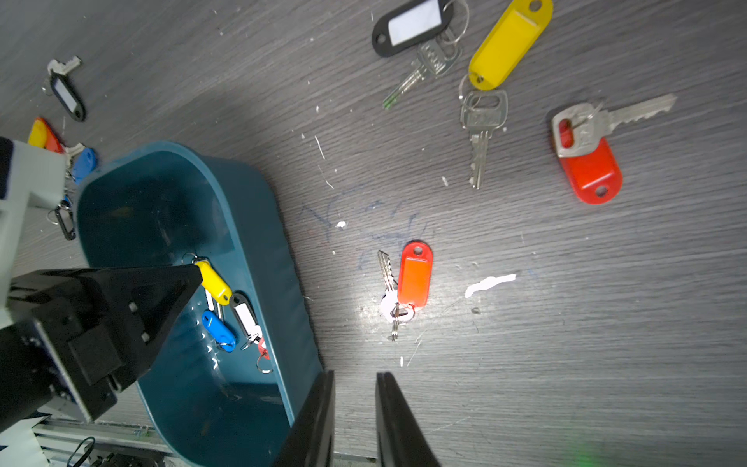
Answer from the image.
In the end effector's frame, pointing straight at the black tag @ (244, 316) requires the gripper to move down.
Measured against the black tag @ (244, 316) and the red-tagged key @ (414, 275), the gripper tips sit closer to the red-tagged key.
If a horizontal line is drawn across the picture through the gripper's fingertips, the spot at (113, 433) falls below it.
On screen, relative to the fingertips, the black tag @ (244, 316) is higher.
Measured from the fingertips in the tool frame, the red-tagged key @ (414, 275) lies 0.036 m right, 0.022 m down and 0.096 m forward.
